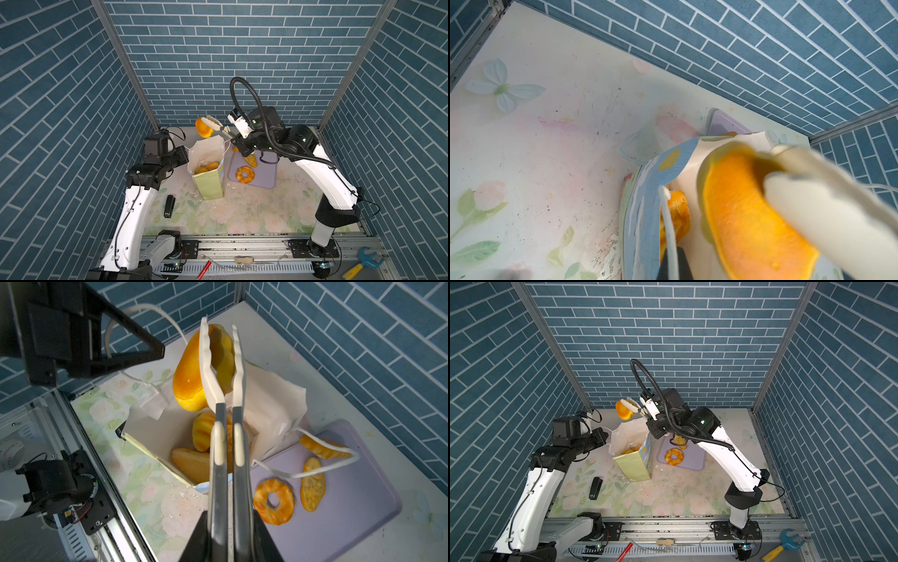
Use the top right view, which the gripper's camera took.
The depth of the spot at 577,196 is 34.6 centimeters.
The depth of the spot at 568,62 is 45.2 centimeters.
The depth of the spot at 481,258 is 26.0 centimeters.
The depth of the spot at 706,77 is 61.1 centimeters.
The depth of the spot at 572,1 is 45.2 centimeters.
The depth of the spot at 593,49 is 49.8 centimeters.
